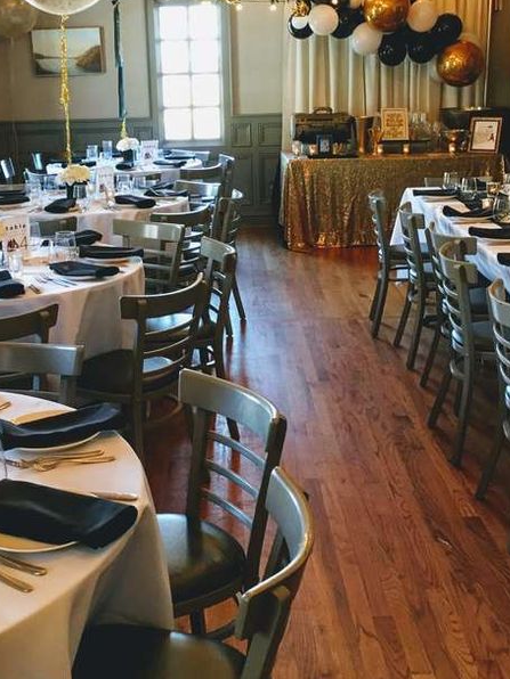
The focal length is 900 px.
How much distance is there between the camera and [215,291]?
4.85 meters

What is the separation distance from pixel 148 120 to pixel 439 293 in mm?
6380

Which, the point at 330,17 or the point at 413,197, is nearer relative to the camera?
the point at 413,197

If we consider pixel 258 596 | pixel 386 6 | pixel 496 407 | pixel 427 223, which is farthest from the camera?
pixel 386 6

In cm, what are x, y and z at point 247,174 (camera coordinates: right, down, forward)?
(-9, -192, 1040)

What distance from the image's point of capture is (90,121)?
10103mm

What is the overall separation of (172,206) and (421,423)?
239 centimetres

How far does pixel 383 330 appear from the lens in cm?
613

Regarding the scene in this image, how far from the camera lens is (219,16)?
9911 millimetres

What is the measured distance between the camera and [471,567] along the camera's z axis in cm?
326

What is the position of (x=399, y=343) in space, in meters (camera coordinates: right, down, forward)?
(0.93, 0.02, 5.85)

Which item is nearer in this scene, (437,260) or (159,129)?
(437,260)

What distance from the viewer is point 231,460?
4199 millimetres

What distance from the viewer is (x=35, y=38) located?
9.74m

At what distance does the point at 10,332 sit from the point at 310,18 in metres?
6.95

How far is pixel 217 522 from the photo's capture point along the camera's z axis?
361cm

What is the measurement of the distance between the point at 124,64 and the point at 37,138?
1.30 meters

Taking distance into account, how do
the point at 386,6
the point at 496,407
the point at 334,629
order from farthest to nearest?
the point at 386,6 → the point at 496,407 → the point at 334,629

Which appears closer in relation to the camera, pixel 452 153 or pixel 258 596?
pixel 258 596

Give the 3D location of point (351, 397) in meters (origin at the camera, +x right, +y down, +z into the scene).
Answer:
(0.52, 0.31, 4.94)

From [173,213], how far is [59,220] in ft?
2.48

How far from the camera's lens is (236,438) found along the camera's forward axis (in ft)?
13.6

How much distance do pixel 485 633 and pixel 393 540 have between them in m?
0.61
